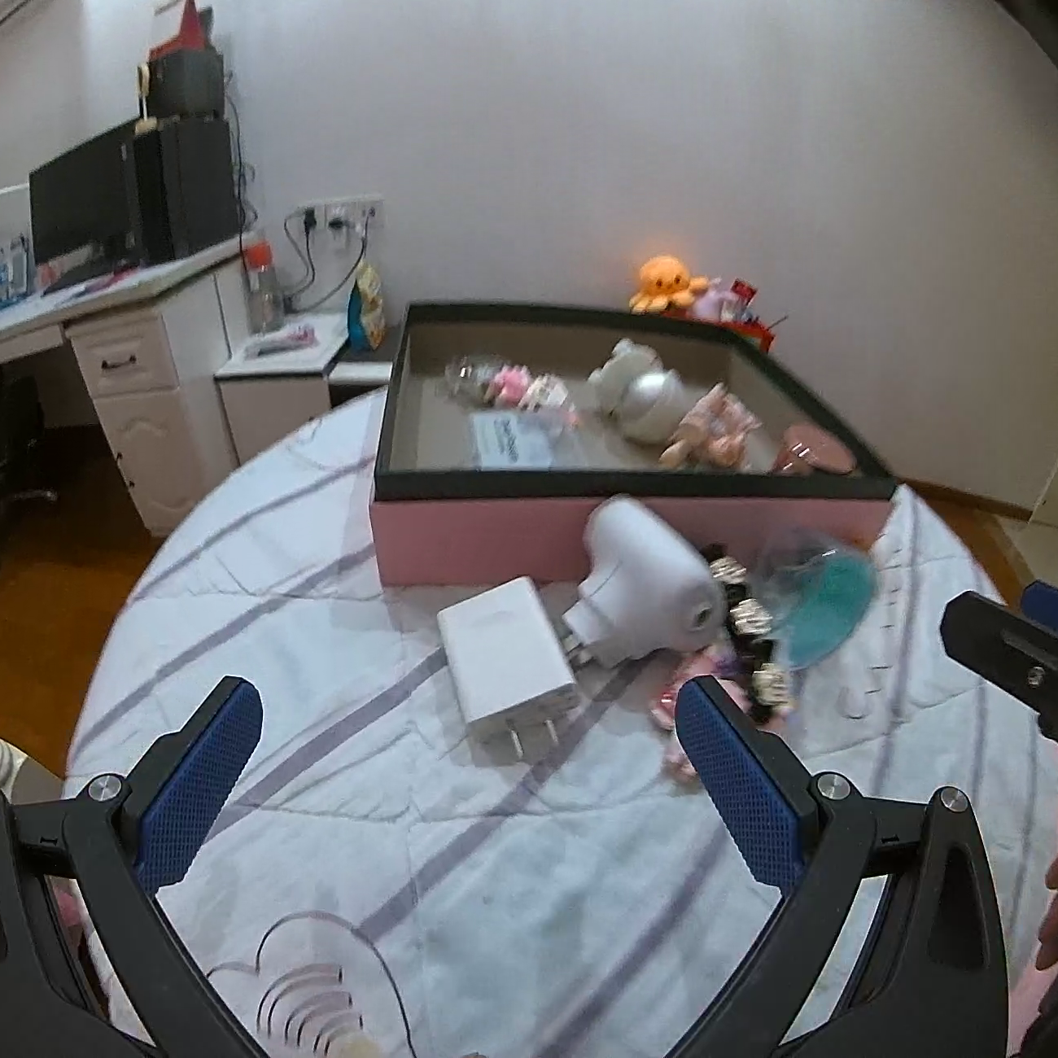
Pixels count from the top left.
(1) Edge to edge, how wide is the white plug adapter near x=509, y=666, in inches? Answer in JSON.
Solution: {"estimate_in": 1.5}
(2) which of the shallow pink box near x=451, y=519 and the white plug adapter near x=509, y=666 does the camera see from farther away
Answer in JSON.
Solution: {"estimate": "shallow pink box"}
